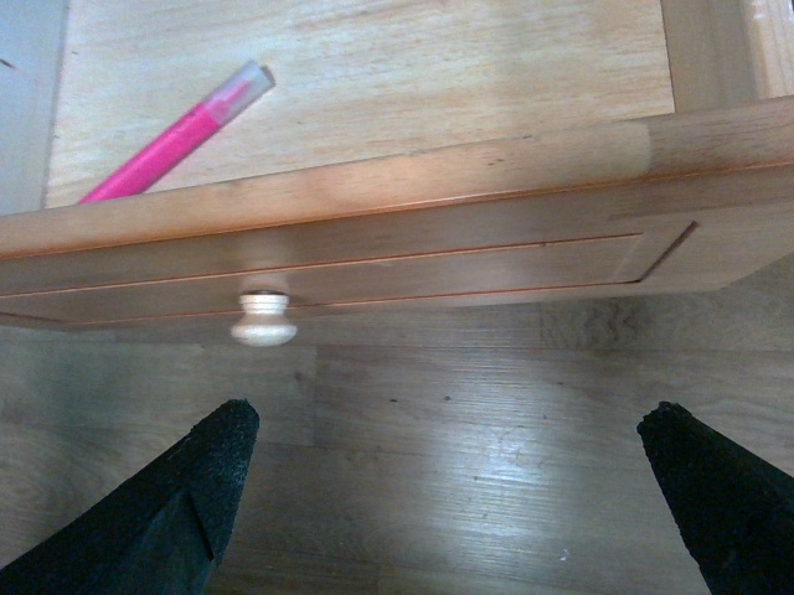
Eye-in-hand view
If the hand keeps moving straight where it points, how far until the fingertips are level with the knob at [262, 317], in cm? About 9.1 centimetres.
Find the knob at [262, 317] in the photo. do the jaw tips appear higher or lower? The jaw tips are lower in the photo.
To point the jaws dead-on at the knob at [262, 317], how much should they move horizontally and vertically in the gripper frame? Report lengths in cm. You'd move 6.2 centimetres left and 3.3 centimetres down.
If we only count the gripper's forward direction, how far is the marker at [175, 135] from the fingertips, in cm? Around 18.9 centimetres to go.
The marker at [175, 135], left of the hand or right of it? My answer: left.
